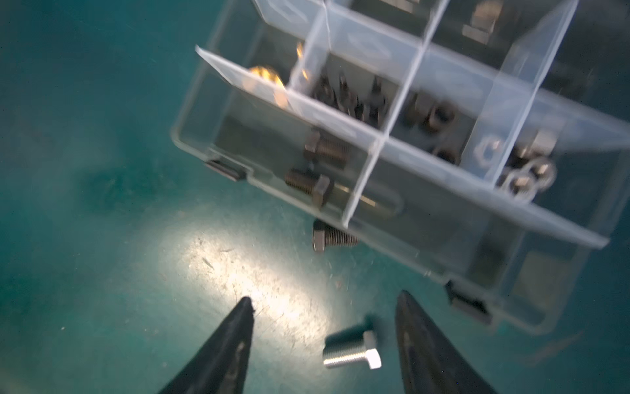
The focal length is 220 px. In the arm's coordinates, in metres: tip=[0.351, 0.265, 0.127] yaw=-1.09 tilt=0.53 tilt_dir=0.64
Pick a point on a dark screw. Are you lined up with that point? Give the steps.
Dark screw: at (332, 236)
Going straight down, the gripper lands at: (329, 257)
Error right in the picture ≈ 0.003 m
Error up in the picture ≈ 0.020 m
Picture right, in the arm's axes = (cos(yaw), sin(yaw)) = (cos(-1.09), sin(-1.09)) = (0.462, -0.887)
Picture up, in the arm's axes = (-sin(yaw), cos(yaw)) = (0.887, 0.462)
Move = error right × picture right + error up × picture up = 0.003 × (0.462, -0.887) + 0.020 × (0.887, 0.462) = (0.019, 0.007) m
New position = tip + move = (0.351, 0.265) + (0.019, 0.007) = (0.370, 0.272) m
Distance to move = √(0.019² + 0.007²) = 0.02025 m
Lined up (within 0.02 m)? 0.02025 ≥ 0.02, so no
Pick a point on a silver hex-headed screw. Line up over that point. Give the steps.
Silver hex-headed screw: at (350, 351)
Going straight down, the gripper lands at: (329, 257)
Error right in the picture ≈ 0.018 m
Error up in the picture ≈ -0.073 m
Picture right, in the arm's axes = (cos(yaw), sin(yaw)) = (cos(-1.09), sin(-1.09)) = (0.462, -0.887)
Picture up, in the arm's axes = (-sin(yaw), cos(yaw)) = (0.887, 0.462)
Move = error right × picture right + error up × picture up = 0.018 × (0.462, -0.887) + (-0.073) × (0.887, 0.462) = (-0.056, -0.050) m
New position = tip + move = (0.351, 0.265) + (-0.056, -0.050) = (0.295, 0.215) m
Distance to move = √((-0.056)² + (-0.050)²) = 0.075 m
Lined up to begin with (within 0.02 m)? 0.075 ≥ 0.02, so no
